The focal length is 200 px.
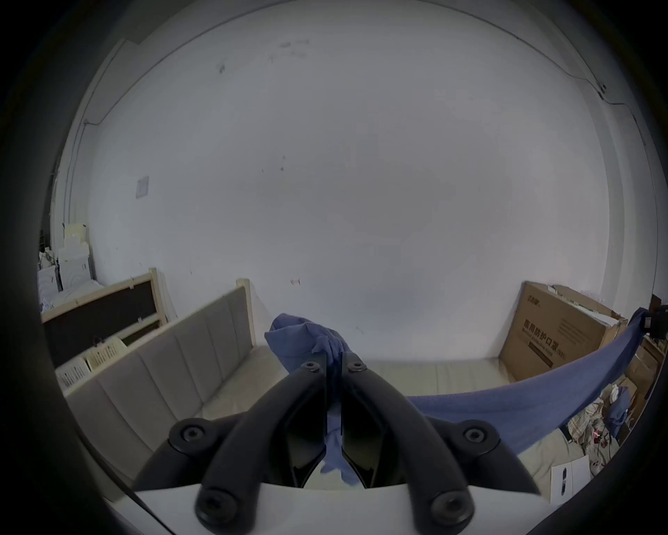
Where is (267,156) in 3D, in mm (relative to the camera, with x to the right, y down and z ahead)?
(-326, -544, 830)

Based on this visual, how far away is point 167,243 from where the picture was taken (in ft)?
3.40

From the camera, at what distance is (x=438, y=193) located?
749 millimetres

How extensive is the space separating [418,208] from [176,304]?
5.393 ft

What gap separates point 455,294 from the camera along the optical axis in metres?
0.84

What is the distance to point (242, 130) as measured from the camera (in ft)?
2.67

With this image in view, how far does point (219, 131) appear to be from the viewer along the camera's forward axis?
2.725ft

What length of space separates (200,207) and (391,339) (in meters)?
1.28

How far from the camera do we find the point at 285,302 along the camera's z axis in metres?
0.97

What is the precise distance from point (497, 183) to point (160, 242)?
2.07 meters

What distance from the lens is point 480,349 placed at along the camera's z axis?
874 millimetres

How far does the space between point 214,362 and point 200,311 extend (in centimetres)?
22.8

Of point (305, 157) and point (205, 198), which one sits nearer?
point (305, 157)

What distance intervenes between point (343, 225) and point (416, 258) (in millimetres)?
352

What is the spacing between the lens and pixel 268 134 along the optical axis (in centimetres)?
80.3

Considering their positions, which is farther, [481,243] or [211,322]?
[481,243]

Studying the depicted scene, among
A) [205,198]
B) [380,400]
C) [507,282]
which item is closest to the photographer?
[380,400]

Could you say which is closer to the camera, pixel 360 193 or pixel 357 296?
pixel 360 193

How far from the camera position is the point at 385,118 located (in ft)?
2.31

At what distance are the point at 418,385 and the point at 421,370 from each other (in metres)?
0.11

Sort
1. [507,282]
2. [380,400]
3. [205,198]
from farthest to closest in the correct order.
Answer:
[205,198] → [507,282] → [380,400]

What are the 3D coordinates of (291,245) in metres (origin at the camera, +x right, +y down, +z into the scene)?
(-0.202, -0.107, 0.906)

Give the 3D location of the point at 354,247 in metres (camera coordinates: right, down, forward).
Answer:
(0.087, -0.090, 0.864)
